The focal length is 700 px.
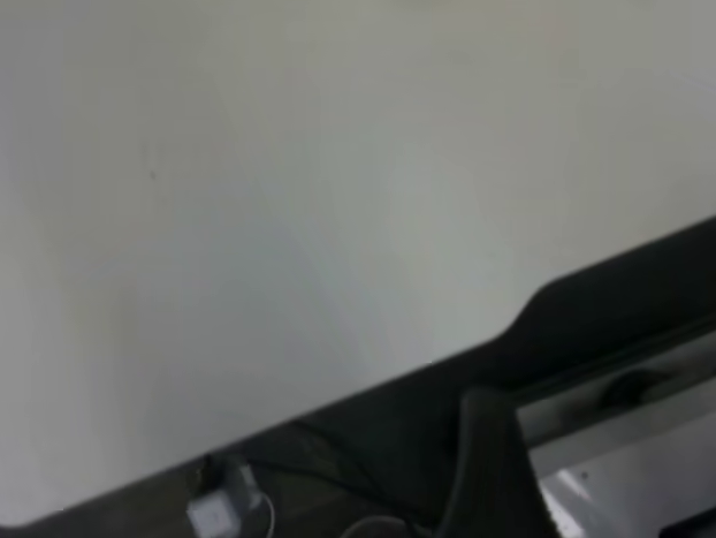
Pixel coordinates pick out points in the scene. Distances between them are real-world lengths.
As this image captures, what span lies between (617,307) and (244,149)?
119.1 centimetres

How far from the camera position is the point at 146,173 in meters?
0.53

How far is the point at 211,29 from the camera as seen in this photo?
0.53 metres

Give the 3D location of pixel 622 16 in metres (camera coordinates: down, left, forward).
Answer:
(-0.186, -0.195, 0.526)

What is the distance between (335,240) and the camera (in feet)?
1.73

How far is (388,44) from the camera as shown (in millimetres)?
528

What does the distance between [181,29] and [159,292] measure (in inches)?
7.68

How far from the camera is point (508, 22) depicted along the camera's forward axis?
1.730 ft

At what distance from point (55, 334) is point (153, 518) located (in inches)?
43.89

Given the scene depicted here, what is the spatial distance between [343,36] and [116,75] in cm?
17.0

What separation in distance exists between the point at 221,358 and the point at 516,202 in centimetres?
24.9

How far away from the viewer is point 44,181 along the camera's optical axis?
529 millimetres

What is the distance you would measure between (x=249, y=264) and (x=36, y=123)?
18.7 centimetres

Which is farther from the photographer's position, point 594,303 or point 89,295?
point 594,303

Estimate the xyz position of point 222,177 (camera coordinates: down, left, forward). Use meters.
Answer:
(-0.068, 0.101, 0.528)

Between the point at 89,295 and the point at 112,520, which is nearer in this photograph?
the point at 89,295

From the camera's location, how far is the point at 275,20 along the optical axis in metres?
0.53

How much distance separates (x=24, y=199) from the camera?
1.735ft

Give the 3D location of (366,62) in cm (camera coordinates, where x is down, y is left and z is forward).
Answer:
(-15.3, -0.6, 52.8)

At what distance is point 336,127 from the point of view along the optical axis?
0.53 m

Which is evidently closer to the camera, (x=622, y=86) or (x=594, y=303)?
(x=622, y=86)
